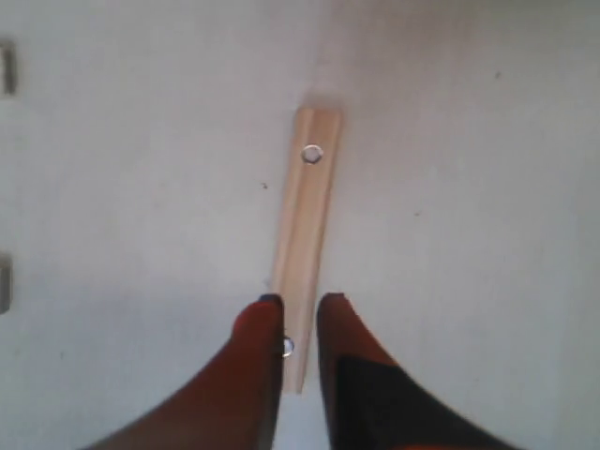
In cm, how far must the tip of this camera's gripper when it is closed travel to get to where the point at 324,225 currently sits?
7.2

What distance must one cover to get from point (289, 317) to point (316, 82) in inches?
3.74

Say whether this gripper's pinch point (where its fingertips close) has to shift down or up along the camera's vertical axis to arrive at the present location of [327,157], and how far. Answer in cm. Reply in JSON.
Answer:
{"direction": "up", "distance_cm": 5.1}

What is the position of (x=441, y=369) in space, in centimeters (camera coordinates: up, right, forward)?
(-6.6, 5.7, 18.6)

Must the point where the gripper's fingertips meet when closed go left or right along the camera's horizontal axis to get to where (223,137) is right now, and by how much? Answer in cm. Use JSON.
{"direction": "left", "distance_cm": 3.2}

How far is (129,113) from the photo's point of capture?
0.19 metres

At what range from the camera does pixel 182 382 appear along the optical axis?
189mm

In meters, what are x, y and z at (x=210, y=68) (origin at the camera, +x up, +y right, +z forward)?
(0.055, -0.036, 0.189)

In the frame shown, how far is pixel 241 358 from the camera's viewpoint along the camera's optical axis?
0.08 meters

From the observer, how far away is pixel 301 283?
18.4 cm

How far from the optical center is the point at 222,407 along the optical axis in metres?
0.07

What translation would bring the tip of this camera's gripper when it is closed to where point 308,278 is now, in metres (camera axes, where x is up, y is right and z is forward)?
(0.002, 0.003, 0.064)

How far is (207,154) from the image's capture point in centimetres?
18.9

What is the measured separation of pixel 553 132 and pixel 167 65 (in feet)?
0.52

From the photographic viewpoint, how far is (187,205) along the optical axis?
18.9 cm

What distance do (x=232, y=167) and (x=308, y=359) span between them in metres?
0.08

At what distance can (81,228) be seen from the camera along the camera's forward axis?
190 millimetres

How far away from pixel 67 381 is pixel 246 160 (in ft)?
0.38

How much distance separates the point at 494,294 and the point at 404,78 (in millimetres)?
94

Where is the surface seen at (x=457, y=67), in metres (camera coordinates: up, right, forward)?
(0.054, 0.064, 0.185)

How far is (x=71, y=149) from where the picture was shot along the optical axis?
0.624 ft

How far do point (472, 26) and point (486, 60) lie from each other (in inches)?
0.57
